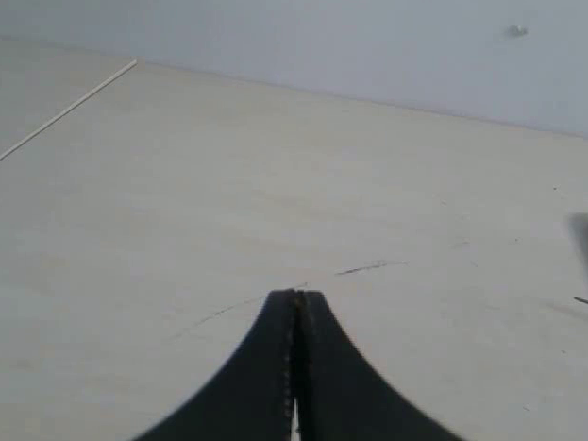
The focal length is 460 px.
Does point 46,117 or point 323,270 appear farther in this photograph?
point 46,117

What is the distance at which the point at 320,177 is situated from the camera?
49.5 cm

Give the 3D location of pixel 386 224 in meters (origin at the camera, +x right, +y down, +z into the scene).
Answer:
(0.088, 0.003, 0.440)

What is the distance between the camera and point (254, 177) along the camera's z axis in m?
0.483

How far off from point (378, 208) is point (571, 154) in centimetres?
31.0

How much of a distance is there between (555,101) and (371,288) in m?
0.433

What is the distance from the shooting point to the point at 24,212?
1.324ft

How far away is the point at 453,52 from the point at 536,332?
39.2 centimetres

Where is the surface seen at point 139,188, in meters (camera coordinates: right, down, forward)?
(-0.149, -0.031, 0.447)

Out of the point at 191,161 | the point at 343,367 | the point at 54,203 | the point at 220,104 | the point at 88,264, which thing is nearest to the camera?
the point at 343,367

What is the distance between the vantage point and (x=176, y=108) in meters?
0.590

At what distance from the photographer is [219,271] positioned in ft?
1.215

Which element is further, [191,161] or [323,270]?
[191,161]

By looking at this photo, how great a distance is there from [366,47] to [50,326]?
499mm

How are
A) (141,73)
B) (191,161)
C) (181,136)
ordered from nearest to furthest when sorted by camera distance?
(191,161), (181,136), (141,73)

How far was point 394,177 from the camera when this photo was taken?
0.509 m

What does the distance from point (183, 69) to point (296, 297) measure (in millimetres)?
649

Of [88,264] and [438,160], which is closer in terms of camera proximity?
[88,264]

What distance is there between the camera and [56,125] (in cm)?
52.5

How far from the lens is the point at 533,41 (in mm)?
575

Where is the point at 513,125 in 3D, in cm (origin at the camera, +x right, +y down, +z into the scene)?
(30.6, -13.3, 64.7)

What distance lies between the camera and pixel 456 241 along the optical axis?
16.97 inches

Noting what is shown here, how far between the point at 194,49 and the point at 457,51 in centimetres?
36.2
